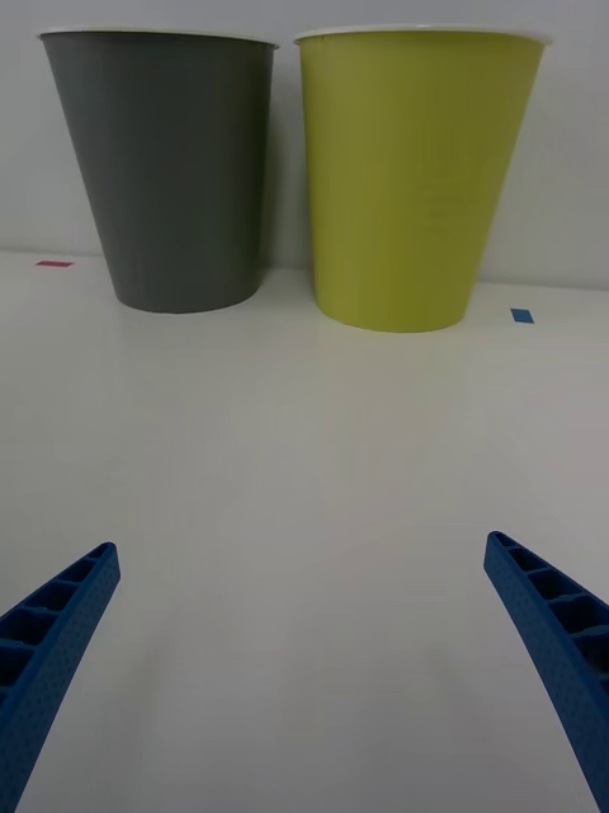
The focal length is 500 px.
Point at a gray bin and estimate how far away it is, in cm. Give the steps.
Pixel: (170, 156)
Edges: (143, 309), (158, 32)
Apparent span = √((158 - 143)² + (309 - 32)²) = 277 px
Real span ≈ 23.2 cm
Distance = focal length × real span / apparent span = 500 × 23.2 / 277 = 41.9 cm
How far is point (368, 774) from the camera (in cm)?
16.7
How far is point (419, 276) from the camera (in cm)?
43.9
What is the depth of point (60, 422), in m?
0.338
